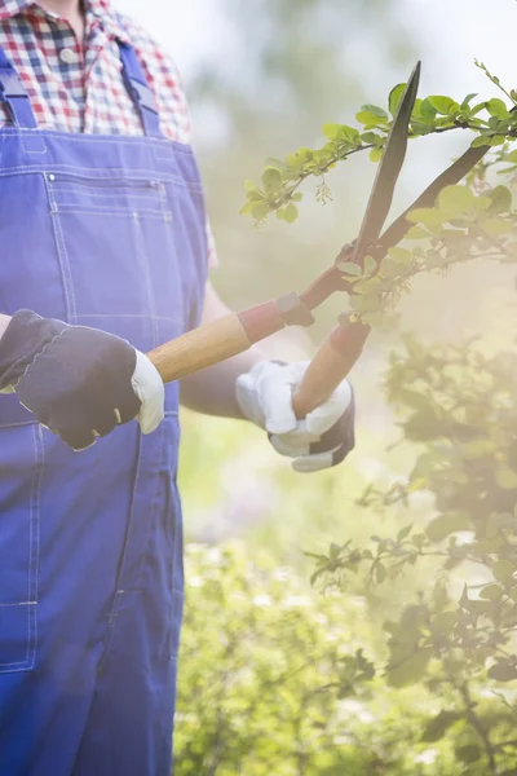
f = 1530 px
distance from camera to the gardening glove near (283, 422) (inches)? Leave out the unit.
69.7

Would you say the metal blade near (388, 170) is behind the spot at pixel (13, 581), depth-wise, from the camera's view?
nope

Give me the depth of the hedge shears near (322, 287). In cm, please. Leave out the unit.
151.8

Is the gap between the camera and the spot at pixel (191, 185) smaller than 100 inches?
yep

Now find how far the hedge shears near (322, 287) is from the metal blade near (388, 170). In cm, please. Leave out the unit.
15.9

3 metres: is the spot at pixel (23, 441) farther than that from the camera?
nope

